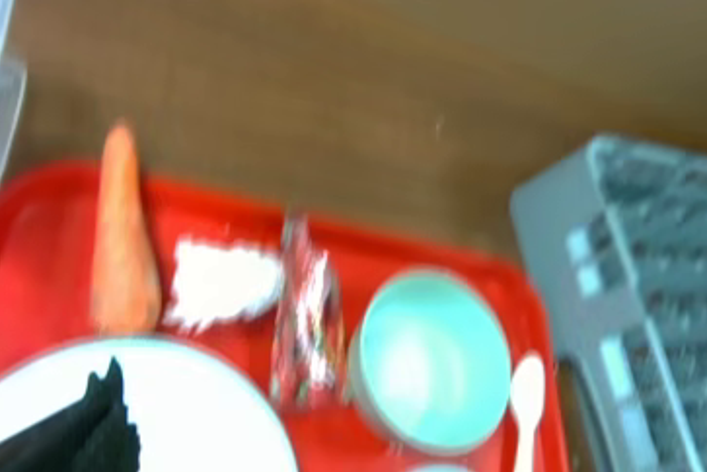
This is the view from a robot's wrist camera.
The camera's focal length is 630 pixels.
If a cover slid in from the right edge of the image, would the carrot be hidden before or after the red snack wrapper?
(1) before
(2) after
=> 2
Which direction, right or left from the camera's perspective, does the red snack wrapper travel if someone pushes it directly away from the carrot?
(1) left
(2) right
=> 2
